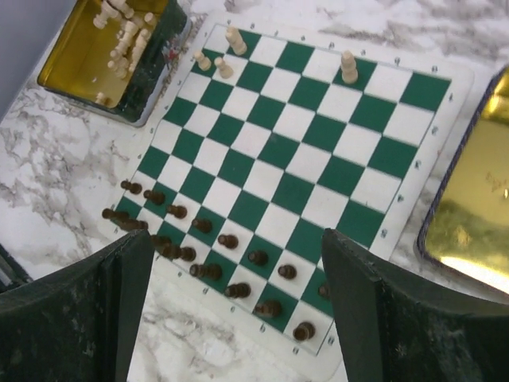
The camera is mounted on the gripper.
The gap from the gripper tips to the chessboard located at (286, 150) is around 245 millimetres.
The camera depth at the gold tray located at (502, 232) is 288 millimetres.
